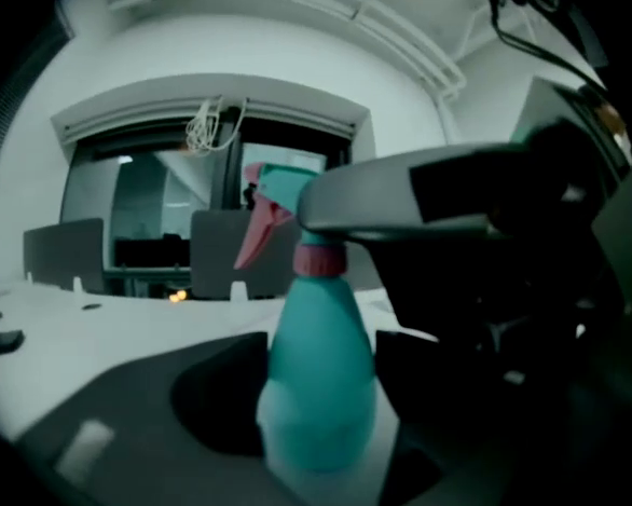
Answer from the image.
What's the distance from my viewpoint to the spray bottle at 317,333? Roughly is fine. About 91 mm.
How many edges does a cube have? A cube has twelve edges.
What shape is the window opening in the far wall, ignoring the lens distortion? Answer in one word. Rectangular
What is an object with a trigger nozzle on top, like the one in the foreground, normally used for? It is used for spraying liquid, such as water or cleaner, as a mist or jet.
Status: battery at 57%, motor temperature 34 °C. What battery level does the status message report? 57%
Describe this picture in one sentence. A teal spray bottle with a pink trigger stands in front of a dark gripper in a white-walled room with a wide window and grey panels behind a white table.
